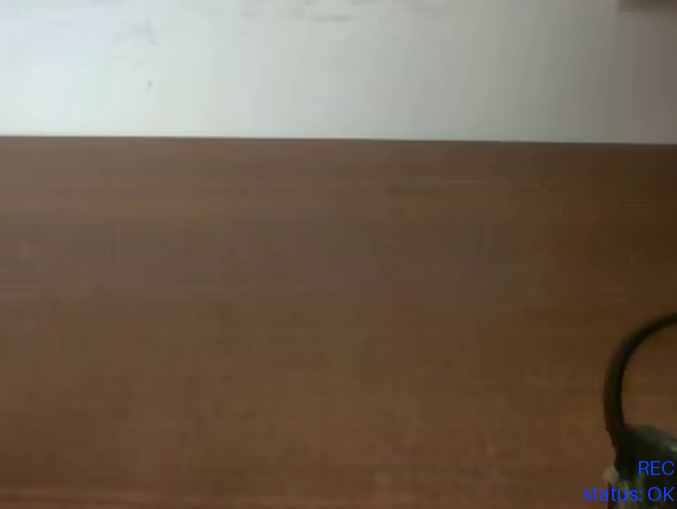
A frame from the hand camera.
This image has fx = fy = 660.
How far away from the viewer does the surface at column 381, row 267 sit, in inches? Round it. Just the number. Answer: 17
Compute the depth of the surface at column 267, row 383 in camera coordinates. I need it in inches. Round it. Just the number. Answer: 14
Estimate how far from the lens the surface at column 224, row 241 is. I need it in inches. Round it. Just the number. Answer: 18
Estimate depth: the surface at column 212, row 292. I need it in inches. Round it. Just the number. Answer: 16
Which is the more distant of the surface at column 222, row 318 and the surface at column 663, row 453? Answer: surface at column 222, row 318
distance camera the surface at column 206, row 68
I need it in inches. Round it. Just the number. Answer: 23
